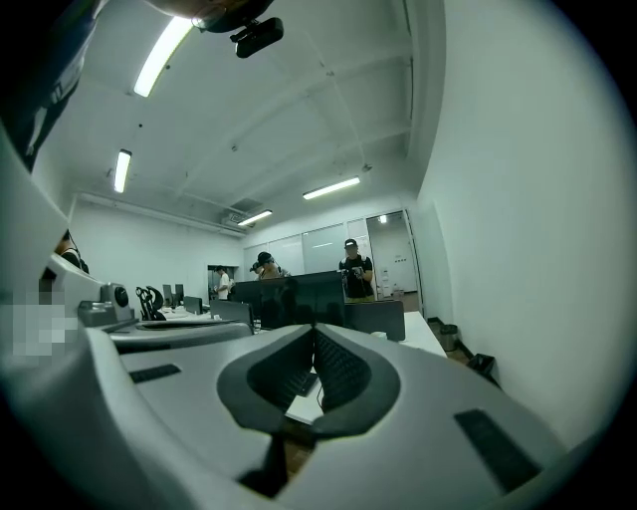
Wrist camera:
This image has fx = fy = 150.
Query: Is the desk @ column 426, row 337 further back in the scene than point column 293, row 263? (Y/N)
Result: N
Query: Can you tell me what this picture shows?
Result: It's a fisheye view past a grey gripper with black jaws, looking into a white office-like room with monitors, desks and a few people.
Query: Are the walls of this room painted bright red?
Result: No, they're white.
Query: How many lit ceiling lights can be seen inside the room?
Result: Four
